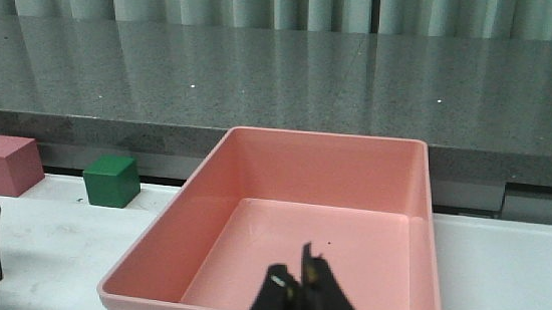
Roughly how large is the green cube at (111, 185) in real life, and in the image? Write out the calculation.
Physical size ≈ 6.7 cm
Endpoints: (111, 156), (111, 206)
Size in pixels = 206 - 156 = 50 px
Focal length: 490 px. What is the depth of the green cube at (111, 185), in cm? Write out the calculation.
Depth = focal length · physical size / size in pixels = 490 · 6.7 / 50 = 65.7 cm
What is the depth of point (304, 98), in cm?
74.0
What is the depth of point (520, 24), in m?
1.124
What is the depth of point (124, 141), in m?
0.674
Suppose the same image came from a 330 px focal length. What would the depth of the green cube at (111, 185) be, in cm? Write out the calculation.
Depth = focal length · physical size / size in pixels = 330 · 6.7 / 50 = 44.2 cm
